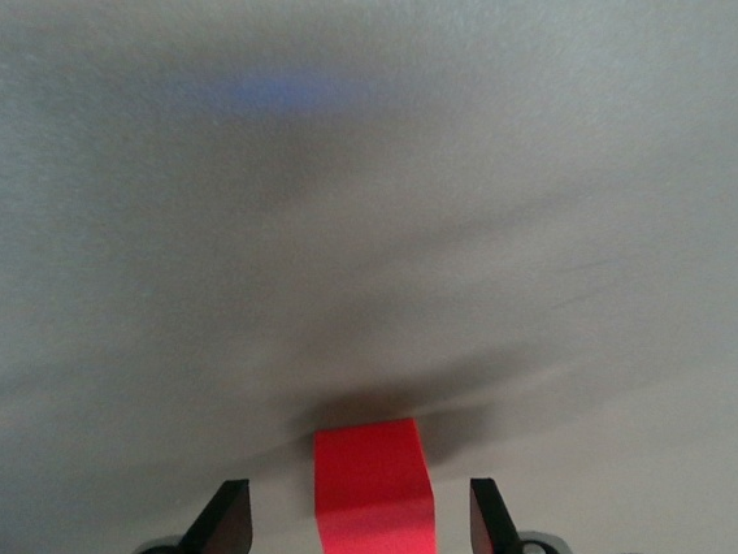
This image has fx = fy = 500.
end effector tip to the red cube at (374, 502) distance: 2.1 cm
